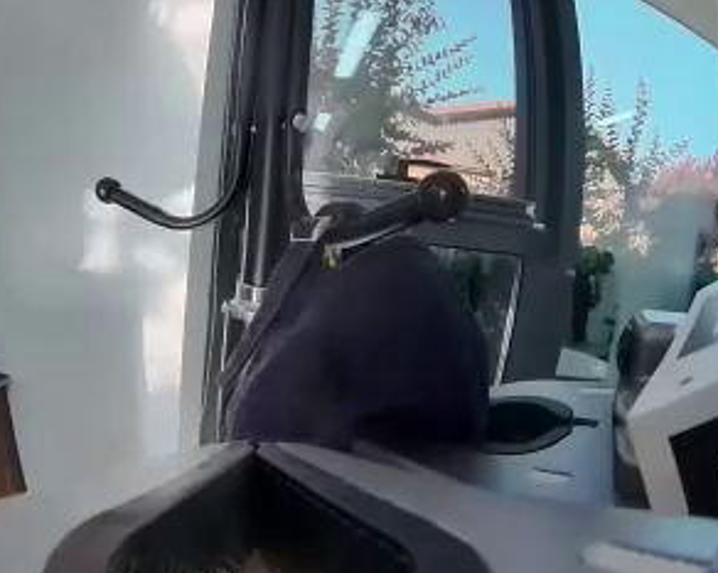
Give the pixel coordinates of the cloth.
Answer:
[352,345]

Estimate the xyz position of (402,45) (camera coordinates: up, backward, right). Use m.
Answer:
(0.546, -0.782, 0.125)

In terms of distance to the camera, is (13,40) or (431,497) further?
(13,40)

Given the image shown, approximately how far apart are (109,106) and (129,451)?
1.707 feet

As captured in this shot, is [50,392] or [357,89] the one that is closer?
[50,392]

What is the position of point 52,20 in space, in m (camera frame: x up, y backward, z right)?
(0.396, -0.338, -0.415)

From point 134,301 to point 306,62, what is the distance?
38.8cm

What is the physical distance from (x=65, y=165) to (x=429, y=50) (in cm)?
80.6

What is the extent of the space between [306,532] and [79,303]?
0.501m

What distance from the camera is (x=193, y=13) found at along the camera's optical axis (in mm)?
397

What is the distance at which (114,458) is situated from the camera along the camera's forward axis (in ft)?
1.541

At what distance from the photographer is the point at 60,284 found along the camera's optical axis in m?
0.406

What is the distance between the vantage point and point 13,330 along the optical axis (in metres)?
0.394

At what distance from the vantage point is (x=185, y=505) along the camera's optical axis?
7.0cm

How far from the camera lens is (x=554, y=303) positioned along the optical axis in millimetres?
874

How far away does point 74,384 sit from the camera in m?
0.434

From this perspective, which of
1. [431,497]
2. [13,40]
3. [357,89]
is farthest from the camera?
[357,89]

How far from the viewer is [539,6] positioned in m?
0.808
